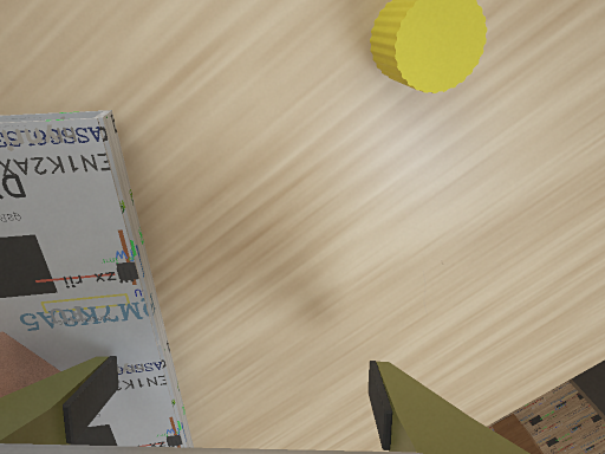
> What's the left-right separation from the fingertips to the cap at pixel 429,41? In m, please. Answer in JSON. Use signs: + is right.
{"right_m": 0.048}
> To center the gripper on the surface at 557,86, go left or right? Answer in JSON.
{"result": "right"}
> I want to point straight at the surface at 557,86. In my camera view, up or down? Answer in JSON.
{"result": "up"}
